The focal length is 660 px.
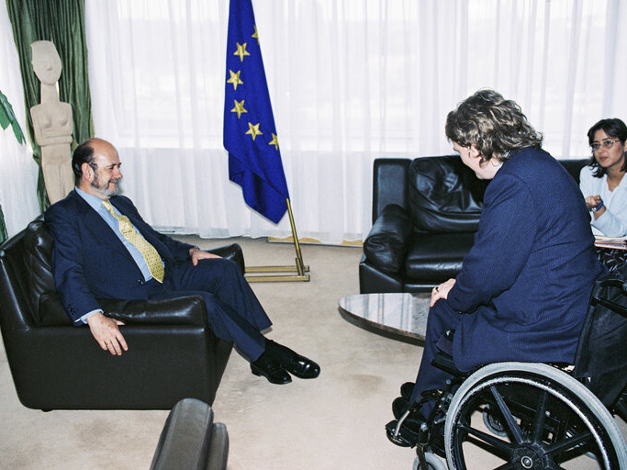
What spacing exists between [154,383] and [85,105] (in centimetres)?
293

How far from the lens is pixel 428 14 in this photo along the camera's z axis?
4.33m

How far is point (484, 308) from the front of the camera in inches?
79.3

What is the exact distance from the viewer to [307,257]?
15.2 ft

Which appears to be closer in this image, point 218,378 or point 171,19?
point 218,378

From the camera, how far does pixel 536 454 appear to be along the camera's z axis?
177 cm

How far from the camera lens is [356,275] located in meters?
4.24

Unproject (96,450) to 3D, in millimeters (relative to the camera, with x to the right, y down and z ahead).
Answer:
(-792, 787, 2422)

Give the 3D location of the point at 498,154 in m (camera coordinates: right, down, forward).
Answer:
(0.53, -0.23, 1.91)

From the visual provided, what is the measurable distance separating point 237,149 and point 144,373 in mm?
1827

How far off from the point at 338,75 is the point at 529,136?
9.21 feet

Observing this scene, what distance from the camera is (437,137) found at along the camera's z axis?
453 cm

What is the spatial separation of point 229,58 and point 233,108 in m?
0.30

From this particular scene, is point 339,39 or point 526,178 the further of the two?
point 339,39

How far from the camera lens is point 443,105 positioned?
4479mm

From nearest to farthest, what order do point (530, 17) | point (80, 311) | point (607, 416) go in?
point (607, 416) → point (80, 311) → point (530, 17)

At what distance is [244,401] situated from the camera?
2760 mm

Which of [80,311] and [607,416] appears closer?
[607,416]

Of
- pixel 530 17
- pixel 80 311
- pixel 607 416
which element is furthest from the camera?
pixel 530 17

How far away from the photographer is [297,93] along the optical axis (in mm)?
4656

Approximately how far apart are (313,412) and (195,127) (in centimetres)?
277

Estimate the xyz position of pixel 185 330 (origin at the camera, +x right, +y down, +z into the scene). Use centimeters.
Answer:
(-48, 36, 250)

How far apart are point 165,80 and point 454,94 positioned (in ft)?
6.76
